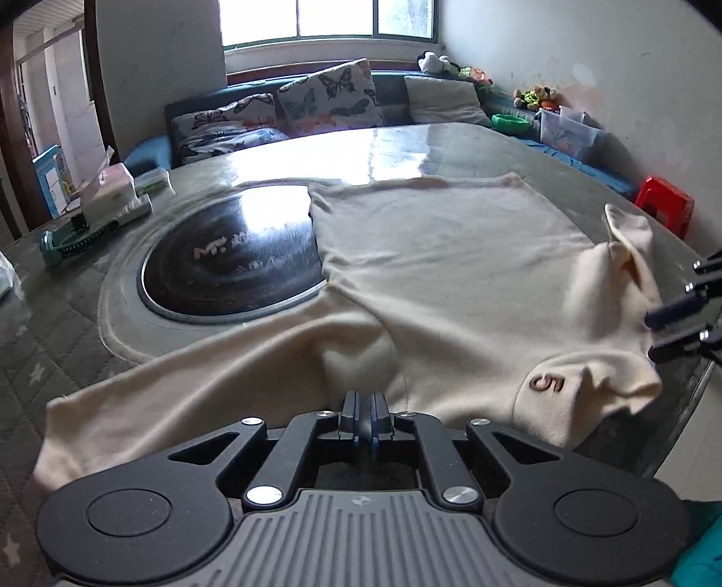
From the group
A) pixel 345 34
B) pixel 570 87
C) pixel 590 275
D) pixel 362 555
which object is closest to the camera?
pixel 362 555

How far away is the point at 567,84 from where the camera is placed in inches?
59.45

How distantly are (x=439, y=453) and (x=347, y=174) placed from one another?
39.7cm

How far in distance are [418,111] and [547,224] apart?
2067 millimetres

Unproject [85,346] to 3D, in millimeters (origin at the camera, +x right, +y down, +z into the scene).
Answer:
(-218, 21, 195)

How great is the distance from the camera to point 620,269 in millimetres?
233

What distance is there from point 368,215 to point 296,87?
1.80m

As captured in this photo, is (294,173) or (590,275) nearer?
(590,275)

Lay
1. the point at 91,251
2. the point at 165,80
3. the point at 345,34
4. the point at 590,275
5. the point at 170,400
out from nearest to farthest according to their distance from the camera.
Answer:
the point at 170,400 < the point at 590,275 < the point at 91,251 < the point at 165,80 < the point at 345,34

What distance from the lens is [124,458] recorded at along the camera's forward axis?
5.37 inches

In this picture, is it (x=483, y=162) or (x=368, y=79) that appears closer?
(x=483, y=162)

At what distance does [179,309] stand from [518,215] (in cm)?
34.8

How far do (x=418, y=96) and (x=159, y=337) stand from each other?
91.39 inches

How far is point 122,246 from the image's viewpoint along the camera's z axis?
29.9 cm

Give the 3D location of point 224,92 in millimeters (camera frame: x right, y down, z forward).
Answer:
(-788, -1302, 1459)

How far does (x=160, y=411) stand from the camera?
0.518 ft

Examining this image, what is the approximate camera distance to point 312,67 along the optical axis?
1.89 metres

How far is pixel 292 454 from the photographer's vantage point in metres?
0.08

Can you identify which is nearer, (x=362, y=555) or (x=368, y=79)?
(x=362, y=555)

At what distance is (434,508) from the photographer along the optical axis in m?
0.06

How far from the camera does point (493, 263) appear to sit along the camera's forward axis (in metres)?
0.26

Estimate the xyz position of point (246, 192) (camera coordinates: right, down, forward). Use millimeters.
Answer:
(-145, -159, 377)

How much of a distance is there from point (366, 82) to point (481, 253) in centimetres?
198.8
